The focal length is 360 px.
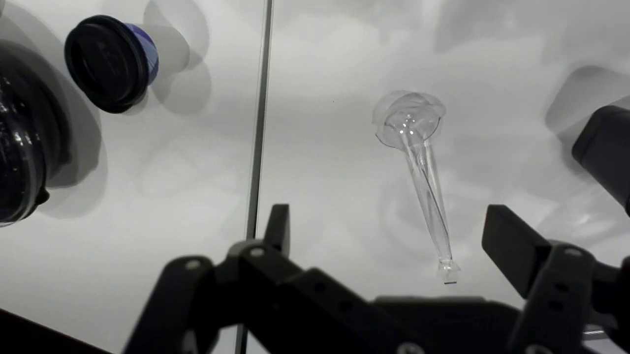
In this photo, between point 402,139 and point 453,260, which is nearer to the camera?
point 402,139

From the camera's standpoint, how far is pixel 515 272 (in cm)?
13.5

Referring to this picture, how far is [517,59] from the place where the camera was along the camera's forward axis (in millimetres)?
329

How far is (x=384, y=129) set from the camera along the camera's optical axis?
0.386 meters

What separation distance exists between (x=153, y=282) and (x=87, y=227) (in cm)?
13.6

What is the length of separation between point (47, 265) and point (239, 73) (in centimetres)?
54.2

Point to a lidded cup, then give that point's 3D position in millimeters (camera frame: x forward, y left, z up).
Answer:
(106, 64), at (318, 186, 100)

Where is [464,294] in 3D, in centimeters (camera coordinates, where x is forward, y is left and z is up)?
(44.5, -18.1, -14.4)

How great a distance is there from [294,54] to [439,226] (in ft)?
0.825

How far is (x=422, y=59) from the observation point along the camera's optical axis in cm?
34.9

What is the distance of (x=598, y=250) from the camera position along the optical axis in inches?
15.06

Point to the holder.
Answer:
[607, 153]

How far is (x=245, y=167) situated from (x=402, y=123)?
0.198m

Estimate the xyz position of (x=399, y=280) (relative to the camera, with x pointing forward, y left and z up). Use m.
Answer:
(0.462, -0.105, -0.132)

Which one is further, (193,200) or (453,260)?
(193,200)

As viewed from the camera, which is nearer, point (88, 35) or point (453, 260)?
point (88, 35)

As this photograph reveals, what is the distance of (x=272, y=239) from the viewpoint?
127 mm

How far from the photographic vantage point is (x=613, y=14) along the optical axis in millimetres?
298

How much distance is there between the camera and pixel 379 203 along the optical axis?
1.392 feet

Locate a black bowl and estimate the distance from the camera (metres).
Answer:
[19, 157], 0.409 metres
